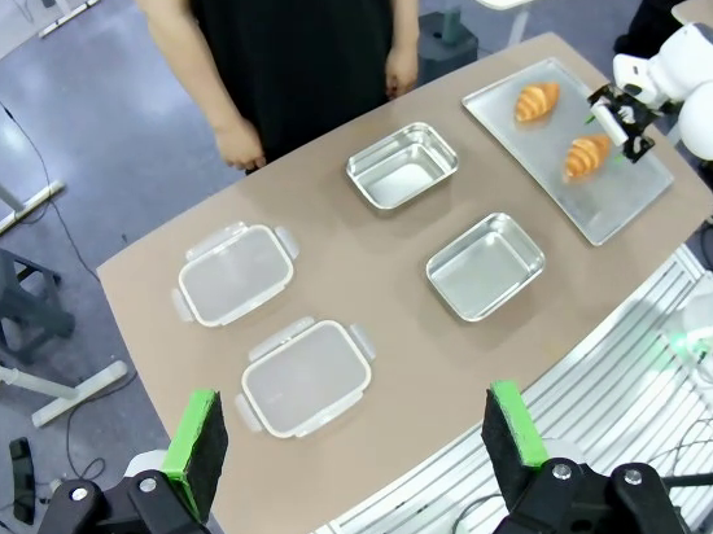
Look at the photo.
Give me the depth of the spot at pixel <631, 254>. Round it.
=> Around 80 cm.
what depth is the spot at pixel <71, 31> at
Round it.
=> Around 240 cm.
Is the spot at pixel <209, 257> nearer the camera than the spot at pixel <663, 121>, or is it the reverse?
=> The spot at pixel <209, 257>.
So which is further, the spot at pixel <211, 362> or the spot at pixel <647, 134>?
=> The spot at pixel <647, 134>.
